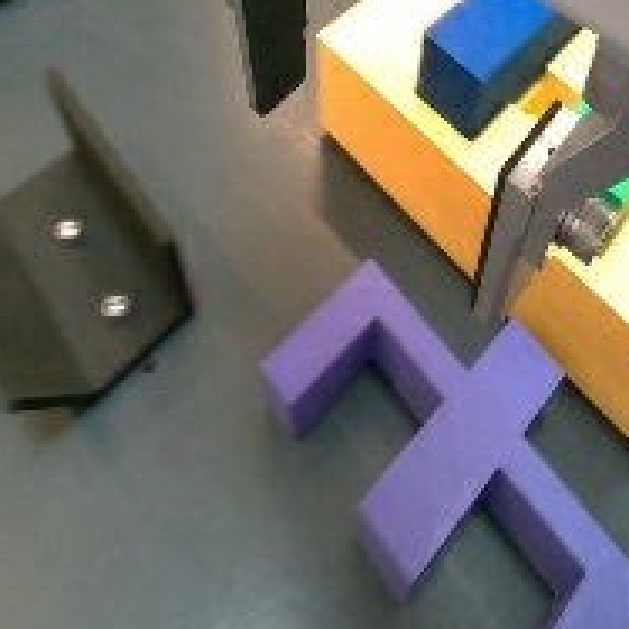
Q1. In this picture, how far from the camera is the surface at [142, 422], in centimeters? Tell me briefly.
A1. Maybe 25.9 centimeters.

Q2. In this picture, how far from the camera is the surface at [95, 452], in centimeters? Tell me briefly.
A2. Maybe 25.4 centimeters.

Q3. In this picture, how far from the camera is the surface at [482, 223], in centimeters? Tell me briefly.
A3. Maybe 25.5 centimeters.

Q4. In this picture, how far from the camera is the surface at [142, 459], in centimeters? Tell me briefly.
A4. Maybe 25.2 centimeters.

